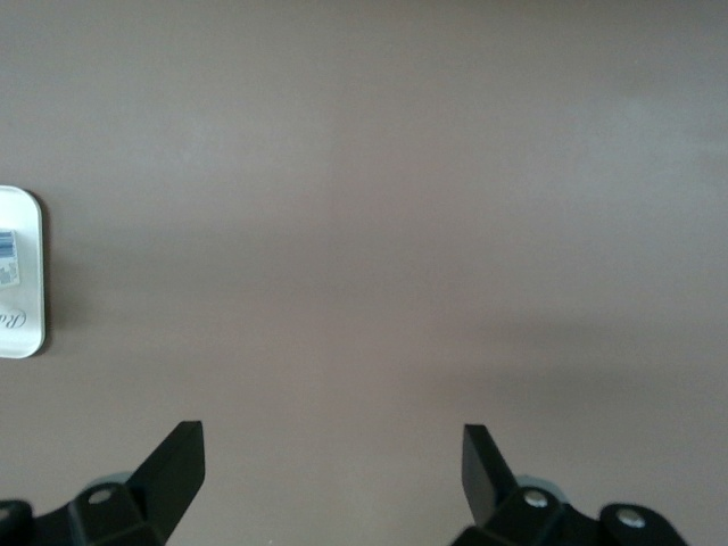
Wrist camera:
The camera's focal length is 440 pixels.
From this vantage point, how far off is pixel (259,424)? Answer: About 23.3 in from the camera.
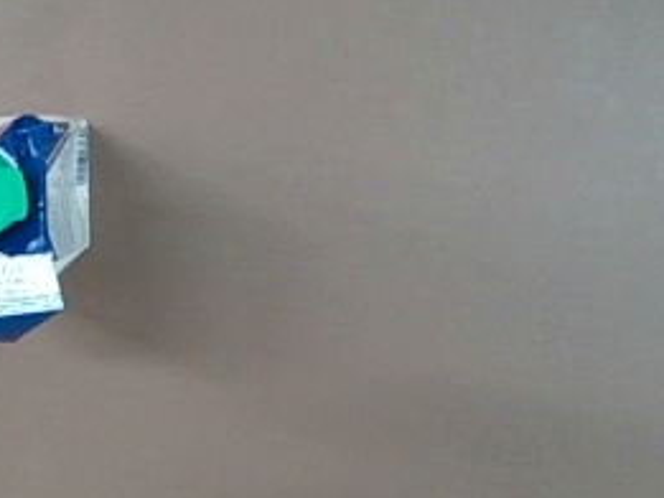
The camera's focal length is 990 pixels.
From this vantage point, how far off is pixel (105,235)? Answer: About 21.1 in from the camera.
